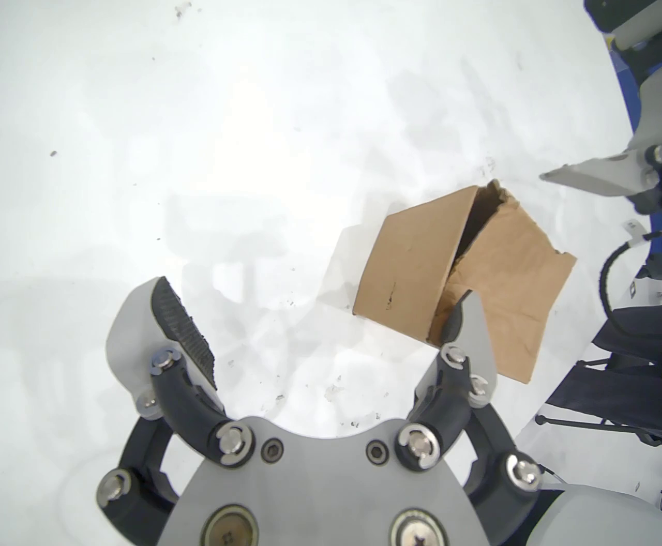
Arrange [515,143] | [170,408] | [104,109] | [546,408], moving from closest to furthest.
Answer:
[170,408] → [104,109] → [515,143] → [546,408]

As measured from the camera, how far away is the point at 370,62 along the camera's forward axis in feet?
0.596

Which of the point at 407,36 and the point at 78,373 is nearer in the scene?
the point at 78,373

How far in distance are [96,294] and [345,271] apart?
151mm

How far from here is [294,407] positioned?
0.565 feet

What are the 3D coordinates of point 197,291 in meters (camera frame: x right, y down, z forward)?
(-0.075, 0.008, 0.148)

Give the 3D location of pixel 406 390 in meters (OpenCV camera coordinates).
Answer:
(0.071, 0.093, 0.205)

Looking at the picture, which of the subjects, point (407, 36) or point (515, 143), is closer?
point (407, 36)

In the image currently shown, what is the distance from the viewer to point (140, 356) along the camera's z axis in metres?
0.065

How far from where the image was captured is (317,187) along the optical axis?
172 millimetres

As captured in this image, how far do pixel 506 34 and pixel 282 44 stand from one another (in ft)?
0.844

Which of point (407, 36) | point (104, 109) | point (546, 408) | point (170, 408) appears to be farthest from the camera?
point (546, 408)

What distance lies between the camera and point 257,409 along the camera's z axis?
16.3 centimetres

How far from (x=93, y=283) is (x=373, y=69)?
0.780 feet

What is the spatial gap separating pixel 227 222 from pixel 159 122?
67mm

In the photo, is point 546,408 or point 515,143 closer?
point 515,143

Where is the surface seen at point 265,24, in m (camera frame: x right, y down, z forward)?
(-0.038, -0.169, 0.153)

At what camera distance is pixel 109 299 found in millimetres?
132

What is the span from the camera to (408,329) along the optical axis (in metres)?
0.116

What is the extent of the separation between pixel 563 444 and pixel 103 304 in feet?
8.307

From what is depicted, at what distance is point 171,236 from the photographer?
0.142 metres

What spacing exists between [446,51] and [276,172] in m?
0.199

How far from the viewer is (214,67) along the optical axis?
0.145m
